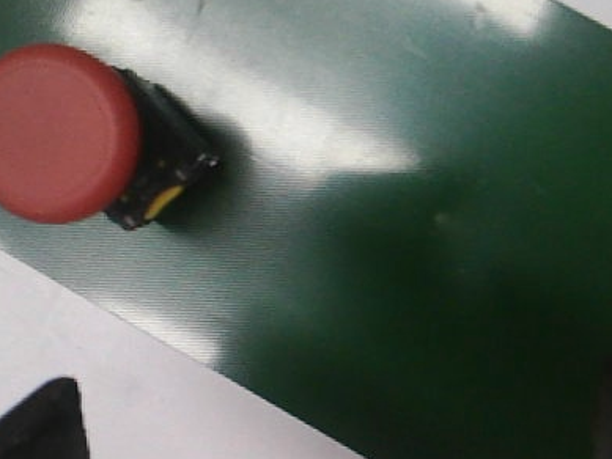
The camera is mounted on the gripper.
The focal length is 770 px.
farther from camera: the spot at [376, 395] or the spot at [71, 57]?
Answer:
the spot at [376, 395]
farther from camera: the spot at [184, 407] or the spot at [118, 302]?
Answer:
the spot at [184, 407]
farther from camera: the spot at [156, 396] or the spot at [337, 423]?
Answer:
the spot at [156, 396]
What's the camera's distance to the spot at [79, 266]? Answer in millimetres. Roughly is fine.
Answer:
244 mm
